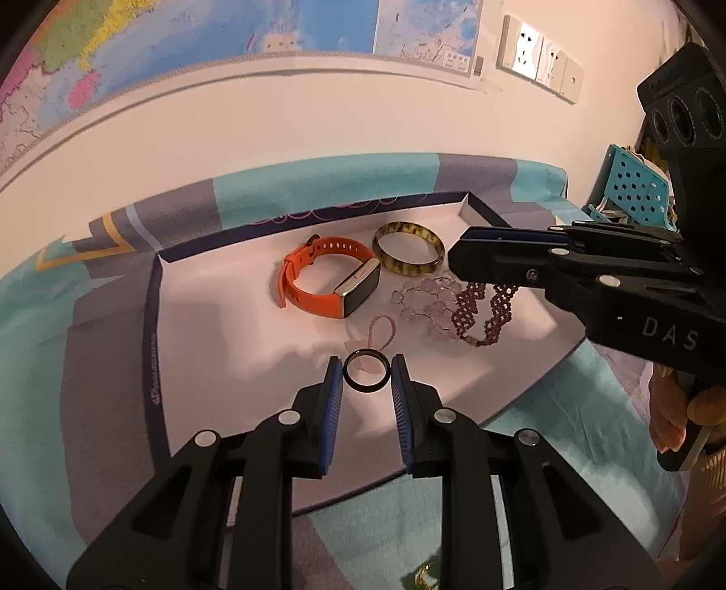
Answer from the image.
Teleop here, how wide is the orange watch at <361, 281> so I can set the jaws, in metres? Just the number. 0.065
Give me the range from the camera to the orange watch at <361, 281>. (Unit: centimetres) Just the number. 17.3
